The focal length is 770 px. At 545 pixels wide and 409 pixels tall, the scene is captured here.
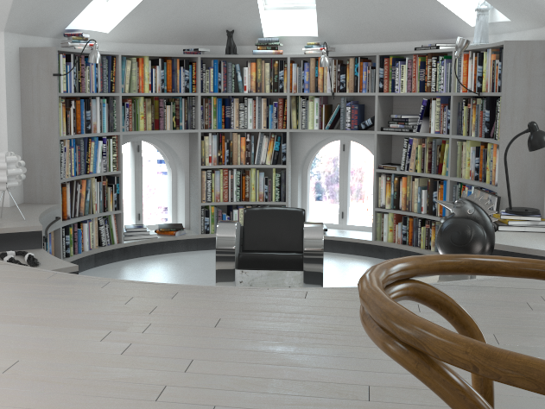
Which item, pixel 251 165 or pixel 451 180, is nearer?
pixel 451 180

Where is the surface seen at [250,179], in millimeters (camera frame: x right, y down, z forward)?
(-233, -272, 8172)

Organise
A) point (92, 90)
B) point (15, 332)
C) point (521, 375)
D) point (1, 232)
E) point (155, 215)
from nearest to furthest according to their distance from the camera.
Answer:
point (521, 375) < point (15, 332) < point (1, 232) < point (92, 90) < point (155, 215)

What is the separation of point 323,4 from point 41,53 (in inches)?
111

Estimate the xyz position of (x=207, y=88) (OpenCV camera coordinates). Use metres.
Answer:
(-0.68, -1.21, 7.93)

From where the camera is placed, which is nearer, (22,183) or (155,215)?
(22,183)

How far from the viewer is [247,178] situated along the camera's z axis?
813cm

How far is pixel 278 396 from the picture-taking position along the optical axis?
8.09 ft

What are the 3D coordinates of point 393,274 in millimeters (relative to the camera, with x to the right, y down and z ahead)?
(163, 95, 1057)

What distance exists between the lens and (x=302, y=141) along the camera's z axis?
8371 mm

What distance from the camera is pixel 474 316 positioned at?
11.2 ft

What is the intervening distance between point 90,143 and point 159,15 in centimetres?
149

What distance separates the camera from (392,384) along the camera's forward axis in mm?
2598

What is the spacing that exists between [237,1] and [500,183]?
3.16 m

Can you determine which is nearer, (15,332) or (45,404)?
(45,404)

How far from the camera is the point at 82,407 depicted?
2.33 m

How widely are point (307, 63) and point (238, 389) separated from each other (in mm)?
5806

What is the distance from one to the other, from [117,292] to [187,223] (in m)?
4.69

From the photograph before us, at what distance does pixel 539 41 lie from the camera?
19.5ft

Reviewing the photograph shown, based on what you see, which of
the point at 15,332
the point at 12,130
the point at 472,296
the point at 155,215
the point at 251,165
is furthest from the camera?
the point at 155,215

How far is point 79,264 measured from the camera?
7008 millimetres

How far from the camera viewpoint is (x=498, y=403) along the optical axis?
8.09ft

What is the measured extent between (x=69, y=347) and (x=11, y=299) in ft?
2.58
